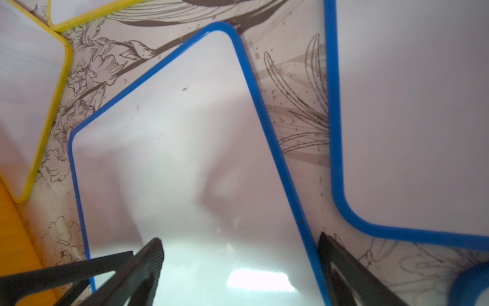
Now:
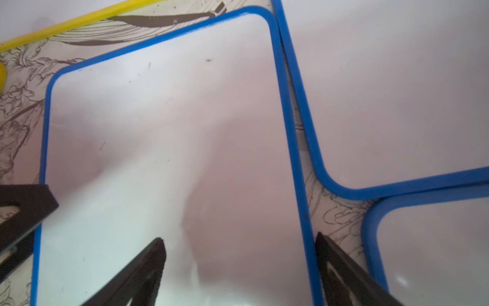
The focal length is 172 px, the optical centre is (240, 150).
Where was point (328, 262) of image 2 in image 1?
on the gripper
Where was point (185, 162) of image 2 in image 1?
[239, 167]
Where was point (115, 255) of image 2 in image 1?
[170, 240]
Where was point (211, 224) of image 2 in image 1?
[263, 236]
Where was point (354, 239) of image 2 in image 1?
[439, 297]
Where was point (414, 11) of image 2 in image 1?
out of view
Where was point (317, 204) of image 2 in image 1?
[395, 246]
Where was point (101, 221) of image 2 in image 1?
[157, 208]
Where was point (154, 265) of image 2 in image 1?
on the gripper
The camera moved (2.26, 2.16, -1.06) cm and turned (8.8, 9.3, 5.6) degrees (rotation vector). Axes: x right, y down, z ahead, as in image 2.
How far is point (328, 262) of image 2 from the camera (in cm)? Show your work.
Match in image 1: it moves with the camera, so can't triangulate
Depth ≈ 8.4 cm
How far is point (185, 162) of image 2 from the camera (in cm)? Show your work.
Match in image 1: (239, 167)
Lens distortion: small
Corrected for the turn = (239, 167) rotated by (-8.8, -9.3, -5.6) degrees = (213, 196)
Shift in y = 196 - 162 = 34 px
Pixels from centre = 196 - 150 = 46 px
Depth = (focal length * move down - pixels from centre * move ahead) / shift = (172 * 2.16 - 46 * (-1.06)) / 34 = (371.52 - (-48.76)) / 34 = 420.28 / 34 = 12.4 cm
